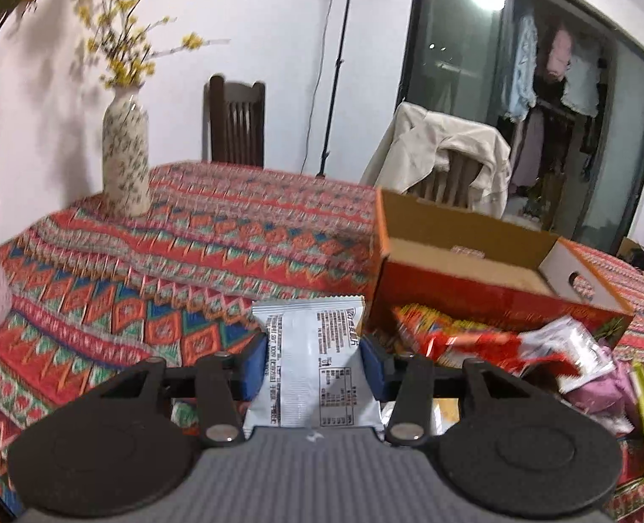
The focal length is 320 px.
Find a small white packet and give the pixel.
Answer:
(314, 362)

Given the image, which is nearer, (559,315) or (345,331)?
(345,331)

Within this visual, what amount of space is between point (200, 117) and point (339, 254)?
24.60 inches

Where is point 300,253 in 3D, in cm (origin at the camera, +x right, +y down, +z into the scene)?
(-2.6, -1.0, 37.9)

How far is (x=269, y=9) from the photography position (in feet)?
3.001

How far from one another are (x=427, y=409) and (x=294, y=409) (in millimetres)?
69

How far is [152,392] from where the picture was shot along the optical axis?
70 mm

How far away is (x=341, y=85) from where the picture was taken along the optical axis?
64.13 inches

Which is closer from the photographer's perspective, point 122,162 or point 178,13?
point 122,162

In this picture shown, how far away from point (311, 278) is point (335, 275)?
1.11 inches

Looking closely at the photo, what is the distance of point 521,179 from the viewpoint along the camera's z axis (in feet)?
9.503

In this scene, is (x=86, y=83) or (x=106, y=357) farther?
(x=86, y=83)

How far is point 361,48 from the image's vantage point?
60.37 inches

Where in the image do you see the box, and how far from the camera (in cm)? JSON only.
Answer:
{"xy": [479, 294], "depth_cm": 24.0}

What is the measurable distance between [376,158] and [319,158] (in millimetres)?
674

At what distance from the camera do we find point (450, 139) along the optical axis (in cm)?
109.9

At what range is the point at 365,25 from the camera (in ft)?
4.791

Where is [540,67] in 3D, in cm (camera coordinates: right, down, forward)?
(194.5, -171.5, 189.0)

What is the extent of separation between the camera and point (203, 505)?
0.121ft
